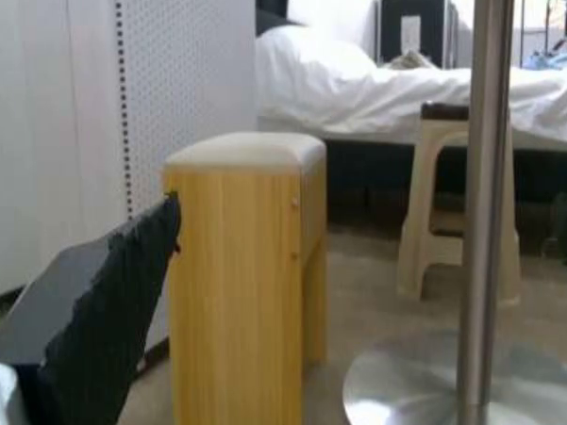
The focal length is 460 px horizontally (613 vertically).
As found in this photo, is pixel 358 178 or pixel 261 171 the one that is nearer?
pixel 261 171

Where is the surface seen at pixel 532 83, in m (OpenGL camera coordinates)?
(0.959, 0.375, -1.669)

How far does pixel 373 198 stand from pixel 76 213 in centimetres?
173.3

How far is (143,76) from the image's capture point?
1025mm

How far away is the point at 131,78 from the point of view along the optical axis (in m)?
0.999

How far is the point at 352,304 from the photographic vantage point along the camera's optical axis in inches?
55.89

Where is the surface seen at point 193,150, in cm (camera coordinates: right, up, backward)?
(-15.6, 8.3, -83.1)

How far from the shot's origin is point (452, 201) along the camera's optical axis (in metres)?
1.687

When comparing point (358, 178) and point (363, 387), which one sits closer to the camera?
point (363, 387)

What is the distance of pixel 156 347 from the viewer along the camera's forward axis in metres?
1.160

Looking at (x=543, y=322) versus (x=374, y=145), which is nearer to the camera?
(x=543, y=322)

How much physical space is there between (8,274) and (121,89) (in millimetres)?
763

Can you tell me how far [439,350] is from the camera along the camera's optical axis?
44.43 inches

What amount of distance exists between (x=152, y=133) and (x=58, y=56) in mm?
223

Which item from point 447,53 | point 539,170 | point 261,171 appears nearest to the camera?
point 261,171

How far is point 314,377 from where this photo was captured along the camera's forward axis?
41.99 inches

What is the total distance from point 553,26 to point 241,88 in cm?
357.4

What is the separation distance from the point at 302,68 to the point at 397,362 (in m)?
1.261

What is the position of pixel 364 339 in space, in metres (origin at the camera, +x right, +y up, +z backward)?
(0.218, -0.255, -1.210)

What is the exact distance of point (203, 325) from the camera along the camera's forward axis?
81.8 centimetres

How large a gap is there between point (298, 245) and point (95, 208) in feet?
1.692

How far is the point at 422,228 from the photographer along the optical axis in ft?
4.692

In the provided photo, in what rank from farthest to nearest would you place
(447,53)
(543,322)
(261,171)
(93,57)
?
(447,53) > (543,322) > (93,57) > (261,171)
